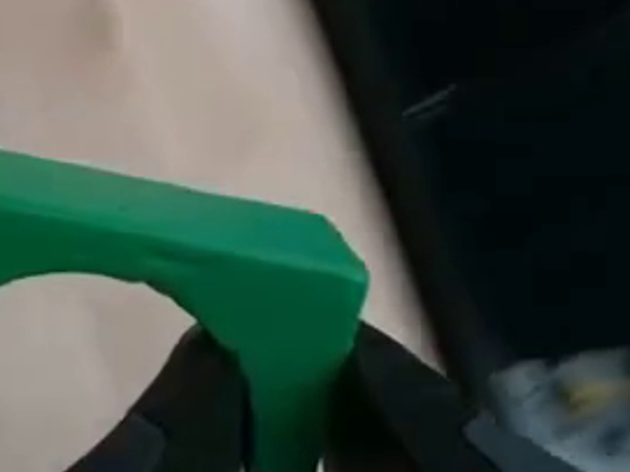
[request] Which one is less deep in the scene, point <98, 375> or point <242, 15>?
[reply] point <98, 375>
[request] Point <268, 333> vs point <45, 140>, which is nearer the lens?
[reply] point <268, 333>
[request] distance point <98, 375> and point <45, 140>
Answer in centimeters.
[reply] roughly 6.9 cm
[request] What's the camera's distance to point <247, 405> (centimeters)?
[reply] roughly 8.4 cm
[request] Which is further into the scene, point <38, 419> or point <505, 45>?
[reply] point <505, 45>
